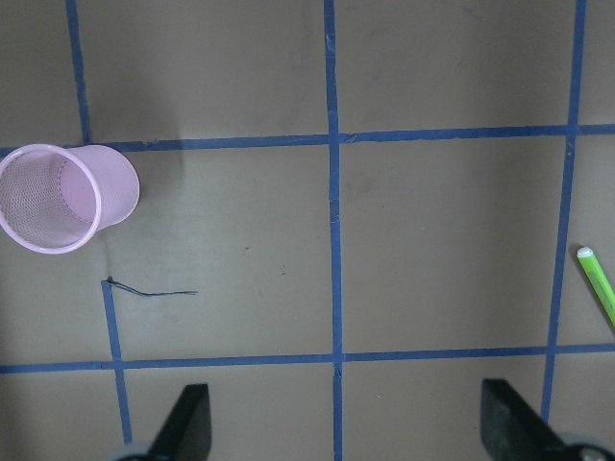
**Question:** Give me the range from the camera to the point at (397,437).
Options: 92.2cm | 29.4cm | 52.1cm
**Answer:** 52.1cm

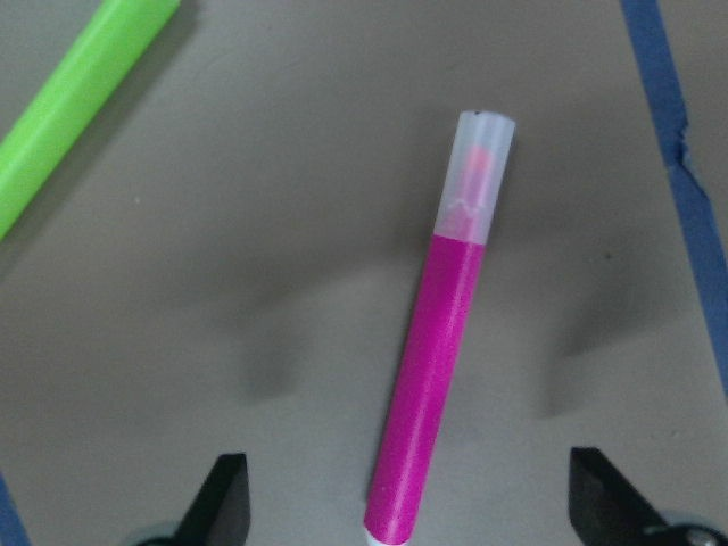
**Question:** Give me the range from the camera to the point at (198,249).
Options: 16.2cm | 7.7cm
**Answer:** 16.2cm

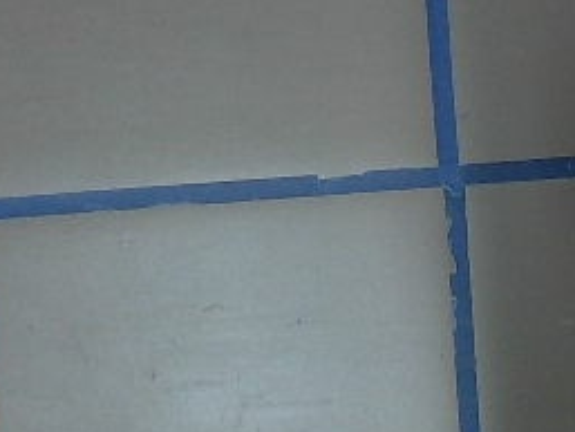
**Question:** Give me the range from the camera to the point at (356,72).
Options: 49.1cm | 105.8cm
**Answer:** 49.1cm

